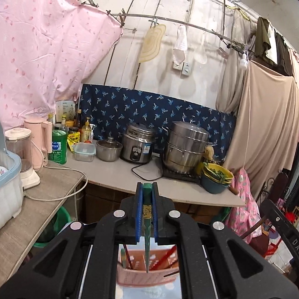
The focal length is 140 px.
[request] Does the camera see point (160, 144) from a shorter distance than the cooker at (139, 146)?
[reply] no
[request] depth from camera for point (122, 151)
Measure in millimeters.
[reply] 1010 millimeters
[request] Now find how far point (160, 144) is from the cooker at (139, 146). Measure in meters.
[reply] 0.343 meters
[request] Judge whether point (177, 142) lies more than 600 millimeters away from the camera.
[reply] yes
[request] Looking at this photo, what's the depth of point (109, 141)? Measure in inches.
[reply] 37.4 inches
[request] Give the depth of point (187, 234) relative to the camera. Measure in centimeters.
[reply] 5.7 centimeters
